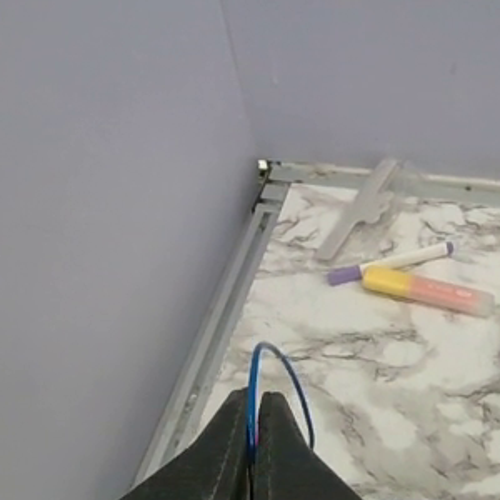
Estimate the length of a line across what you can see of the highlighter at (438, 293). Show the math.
Actual size ≈ 12.0 cm
Opposite edges: (364, 276), (494, 307)
Apparent size = √((494 - 364)² + (307 - 276)²) = 134 px
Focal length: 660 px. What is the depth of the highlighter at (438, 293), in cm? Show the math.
Distance from the camera = focal length × actual size / apparent size = 660 × 12.0 / 134 = 59.1 cm
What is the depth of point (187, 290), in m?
0.628
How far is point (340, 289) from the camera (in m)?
0.622
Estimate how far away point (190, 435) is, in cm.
56.4
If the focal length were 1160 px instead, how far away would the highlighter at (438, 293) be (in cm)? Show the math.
Distance from the camera = focal length × actual size / apparent size = 1160 × 12.0 / 134 = 103.9 cm
